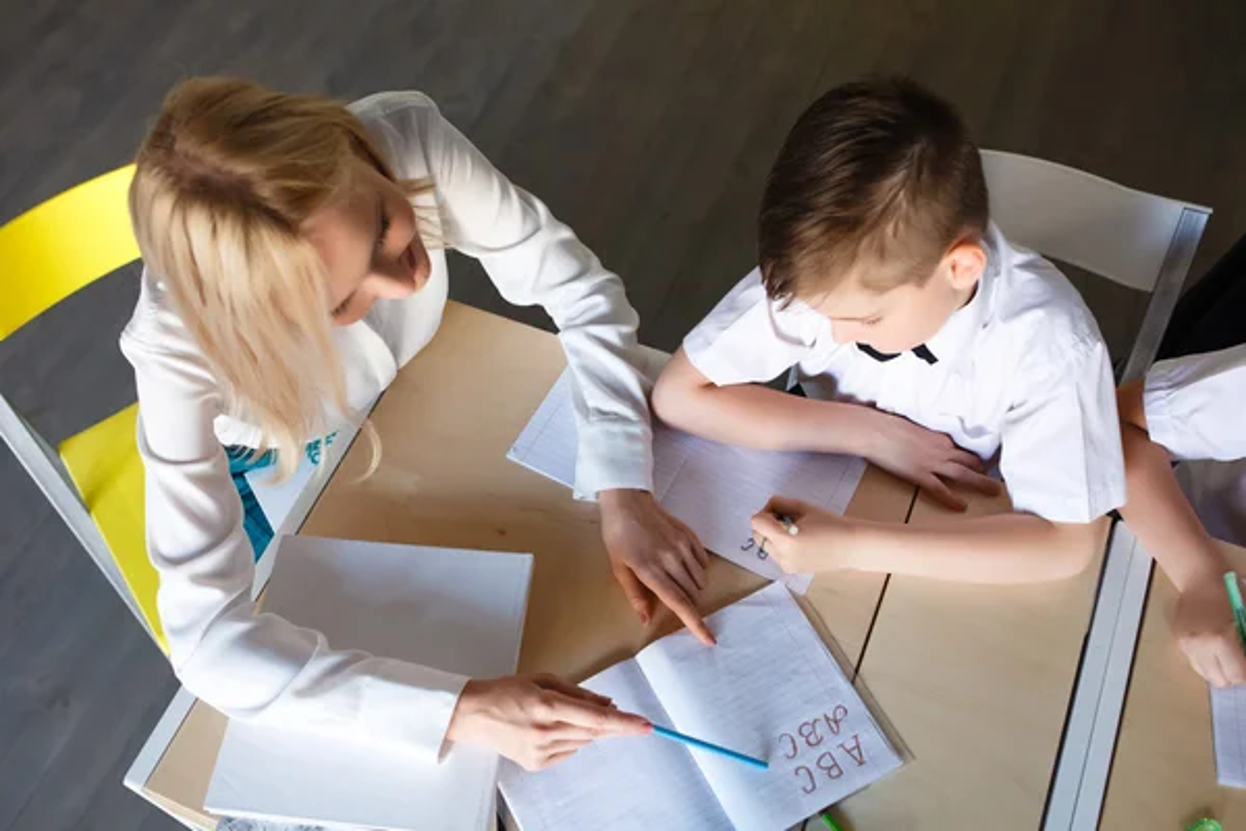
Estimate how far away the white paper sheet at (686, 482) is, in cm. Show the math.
Endpoints: (555, 381), (842, 512)
Actual span ≈ 34.4 cm
Span in pixels = √((842 - 555)² + (512 - 381)²) = 315 px
Focal length ≈ 1060 px
Depth = focal length · actual span / span in pixels = 1060 · 34.4 / 315 = 115.8 cm
